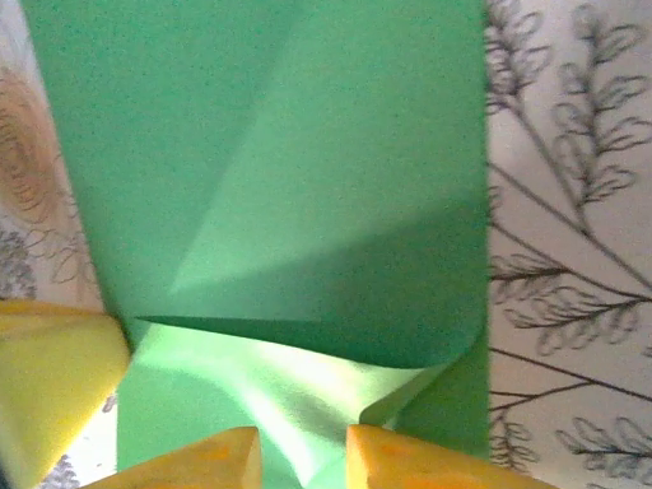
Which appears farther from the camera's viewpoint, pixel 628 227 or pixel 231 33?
pixel 231 33

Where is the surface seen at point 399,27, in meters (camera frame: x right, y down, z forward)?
(0.010, -0.030, 0.070)

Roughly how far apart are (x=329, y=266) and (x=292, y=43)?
1.46 inches

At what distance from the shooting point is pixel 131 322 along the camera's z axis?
4.85 inches

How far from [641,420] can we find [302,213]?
5.8 cm

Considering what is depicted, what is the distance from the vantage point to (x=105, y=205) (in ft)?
0.381

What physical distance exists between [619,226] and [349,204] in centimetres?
3.8

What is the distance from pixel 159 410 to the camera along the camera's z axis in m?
0.127

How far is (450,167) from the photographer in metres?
0.072

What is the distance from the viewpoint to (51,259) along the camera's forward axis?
13.6cm

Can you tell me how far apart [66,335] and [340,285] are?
0.066 m

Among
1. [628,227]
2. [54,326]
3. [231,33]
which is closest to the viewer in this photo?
[628,227]

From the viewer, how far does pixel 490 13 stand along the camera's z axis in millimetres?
64

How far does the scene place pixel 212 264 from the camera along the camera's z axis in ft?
0.336

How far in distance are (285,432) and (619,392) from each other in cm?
6.2

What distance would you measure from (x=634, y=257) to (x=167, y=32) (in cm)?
8.4

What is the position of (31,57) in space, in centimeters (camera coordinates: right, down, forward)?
(-7.1, -4.5, 11.6)

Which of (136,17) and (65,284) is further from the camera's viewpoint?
(65,284)

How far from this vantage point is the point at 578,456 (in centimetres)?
7.3

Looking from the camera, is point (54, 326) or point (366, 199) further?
point (54, 326)

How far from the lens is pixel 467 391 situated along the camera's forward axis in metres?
0.080

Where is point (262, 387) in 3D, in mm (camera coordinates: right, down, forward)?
(-13, 30, 103)

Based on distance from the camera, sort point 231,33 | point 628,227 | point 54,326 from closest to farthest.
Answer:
point 628,227, point 231,33, point 54,326
